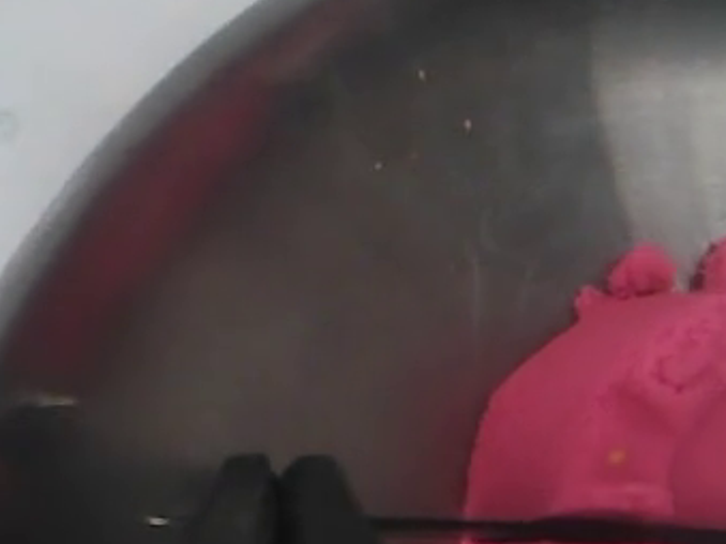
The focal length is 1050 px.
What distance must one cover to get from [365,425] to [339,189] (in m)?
0.03

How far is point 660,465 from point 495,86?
61mm

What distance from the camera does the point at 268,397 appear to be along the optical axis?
0.14 meters

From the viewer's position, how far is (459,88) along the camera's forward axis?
0.517 ft

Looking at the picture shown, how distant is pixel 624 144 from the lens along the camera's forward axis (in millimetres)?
168

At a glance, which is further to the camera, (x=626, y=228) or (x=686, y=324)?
(x=626, y=228)

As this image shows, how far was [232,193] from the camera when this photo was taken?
5.48 inches

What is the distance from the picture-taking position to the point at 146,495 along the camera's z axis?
0.13m

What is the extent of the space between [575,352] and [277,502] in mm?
58

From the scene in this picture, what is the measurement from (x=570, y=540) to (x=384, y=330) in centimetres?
3.7

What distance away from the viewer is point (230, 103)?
13.9cm

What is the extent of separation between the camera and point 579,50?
0.17 meters

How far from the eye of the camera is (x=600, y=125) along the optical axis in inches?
6.57

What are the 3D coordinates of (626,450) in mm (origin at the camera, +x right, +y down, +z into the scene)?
(31, 21, 129)

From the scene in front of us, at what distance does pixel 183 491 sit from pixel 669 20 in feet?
0.35

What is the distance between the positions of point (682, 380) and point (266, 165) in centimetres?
5.9

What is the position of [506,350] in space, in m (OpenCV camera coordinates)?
(0.020, 0.011, 0.154)

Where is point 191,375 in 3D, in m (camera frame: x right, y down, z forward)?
(-0.022, 0.013, 0.132)

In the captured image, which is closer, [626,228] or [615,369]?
[615,369]

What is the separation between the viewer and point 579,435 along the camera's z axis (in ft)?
0.43

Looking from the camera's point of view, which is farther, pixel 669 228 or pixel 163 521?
pixel 669 228
